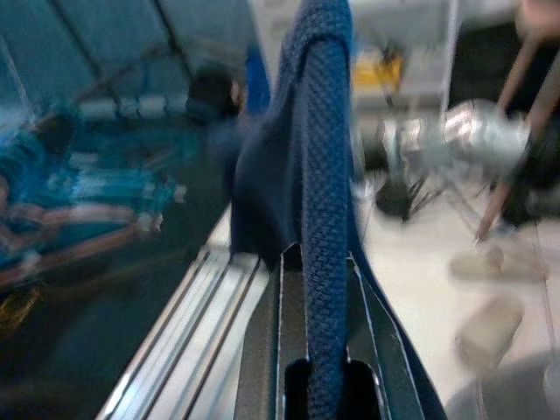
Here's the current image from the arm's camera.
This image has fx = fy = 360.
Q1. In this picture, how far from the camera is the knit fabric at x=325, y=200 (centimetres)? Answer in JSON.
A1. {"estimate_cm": 6.6}

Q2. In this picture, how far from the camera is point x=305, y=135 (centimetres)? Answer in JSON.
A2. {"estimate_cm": 6.8}

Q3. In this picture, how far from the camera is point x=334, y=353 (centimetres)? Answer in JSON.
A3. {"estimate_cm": 6.4}

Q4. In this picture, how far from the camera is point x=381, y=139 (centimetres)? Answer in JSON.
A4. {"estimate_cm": 37.0}

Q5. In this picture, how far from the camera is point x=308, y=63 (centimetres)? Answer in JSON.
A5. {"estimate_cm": 6.9}

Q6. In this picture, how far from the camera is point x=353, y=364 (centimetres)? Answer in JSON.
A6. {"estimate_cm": 6.3}

